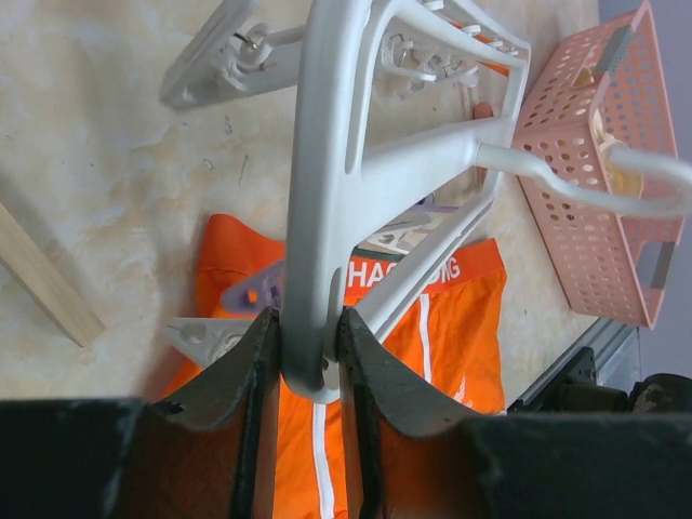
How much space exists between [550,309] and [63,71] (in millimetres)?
529

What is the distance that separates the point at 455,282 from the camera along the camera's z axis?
0.401 metres

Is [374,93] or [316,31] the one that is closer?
[316,31]

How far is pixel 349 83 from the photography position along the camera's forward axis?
0.105 metres

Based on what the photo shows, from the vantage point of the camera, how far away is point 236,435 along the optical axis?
64mm

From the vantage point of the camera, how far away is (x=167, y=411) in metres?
0.069

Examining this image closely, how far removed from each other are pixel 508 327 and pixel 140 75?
408mm

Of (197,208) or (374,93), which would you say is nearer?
(197,208)

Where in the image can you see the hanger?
(321, 195)

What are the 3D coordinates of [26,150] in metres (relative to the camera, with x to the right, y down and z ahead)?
(-0.135, -0.046, 0.185)

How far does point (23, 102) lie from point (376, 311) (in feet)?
0.560

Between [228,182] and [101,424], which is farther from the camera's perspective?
[228,182]

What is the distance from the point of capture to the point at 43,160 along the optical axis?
19.0 cm

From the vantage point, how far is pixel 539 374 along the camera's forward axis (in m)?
0.540

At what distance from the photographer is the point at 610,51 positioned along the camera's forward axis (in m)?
0.459

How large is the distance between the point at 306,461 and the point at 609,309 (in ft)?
1.410

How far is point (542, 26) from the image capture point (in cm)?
52.0

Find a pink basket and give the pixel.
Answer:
[589, 213]

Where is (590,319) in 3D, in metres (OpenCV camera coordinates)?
(0.327, 0.081, 0.651)
